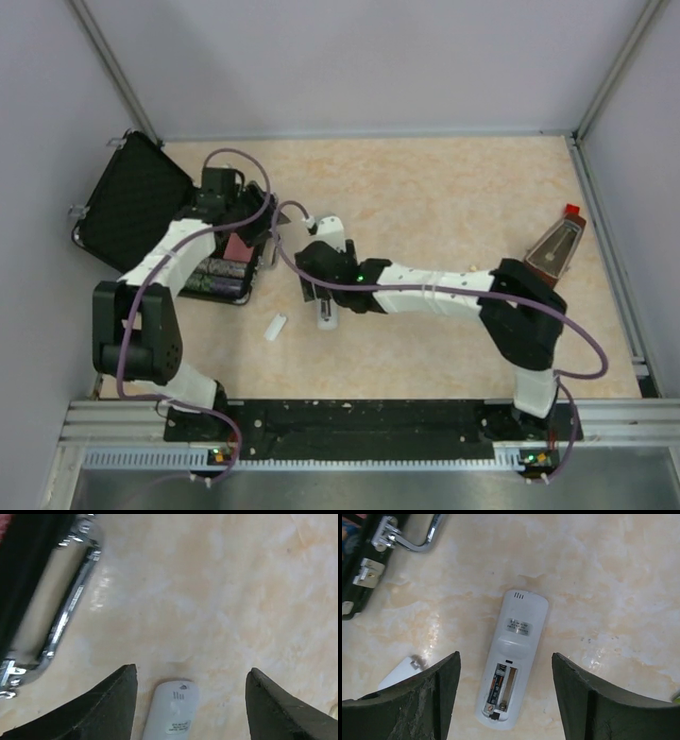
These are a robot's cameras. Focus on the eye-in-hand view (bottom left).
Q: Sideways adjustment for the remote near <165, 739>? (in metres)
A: left by 0.020
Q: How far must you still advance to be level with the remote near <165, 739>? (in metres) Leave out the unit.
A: 0.032
